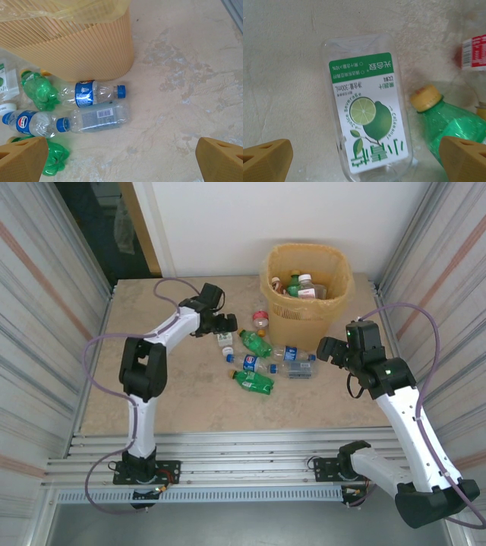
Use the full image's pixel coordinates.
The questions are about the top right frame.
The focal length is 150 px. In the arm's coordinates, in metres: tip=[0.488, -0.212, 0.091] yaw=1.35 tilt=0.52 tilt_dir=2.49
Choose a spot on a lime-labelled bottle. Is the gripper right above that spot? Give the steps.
Lime-labelled bottle: at (368, 114)
Spot straight below the gripper: (356, 132)
Error right in the image ≈ 0.010 m
Error up in the image ≈ 0.016 m
Image right, in the arm's axes = (cos(yaw), sin(yaw)) = (cos(1.35), sin(1.35)) = (0.219, 0.976)
Image up, in the arm's axes = (-sin(yaw), cos(yaw)) = (-0.976, 0.219)
Move = error right × image right + error up × image up = 0.010 × (0.219, 0.976) + 0.016 × (-0.976, 0.219) = (-0.013, 0.013) m
Target = tip + move = (0.488, -0.212) + (-0.013, 0.013) = (0.475, -0.199) m
Distance to move = √((-0.013)² + 0.013²) = 0.018 m
Lined up (within 0.02 m)? 0.018 < 0.02, so yes
